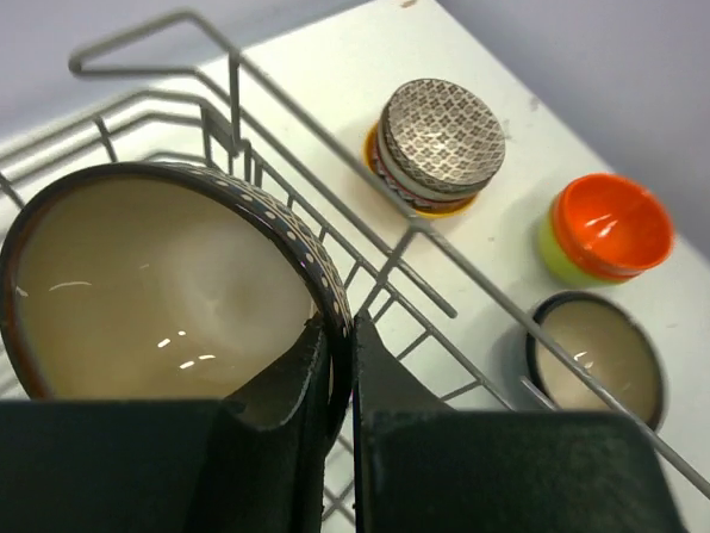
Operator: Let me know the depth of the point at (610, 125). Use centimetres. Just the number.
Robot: 61.3
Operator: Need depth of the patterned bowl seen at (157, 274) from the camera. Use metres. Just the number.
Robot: 0.166
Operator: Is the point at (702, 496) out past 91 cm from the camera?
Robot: no
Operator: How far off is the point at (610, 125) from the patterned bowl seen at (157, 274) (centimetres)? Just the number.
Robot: 64.0
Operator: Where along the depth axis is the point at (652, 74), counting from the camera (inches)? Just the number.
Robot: 21.5
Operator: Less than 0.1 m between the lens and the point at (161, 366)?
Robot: no
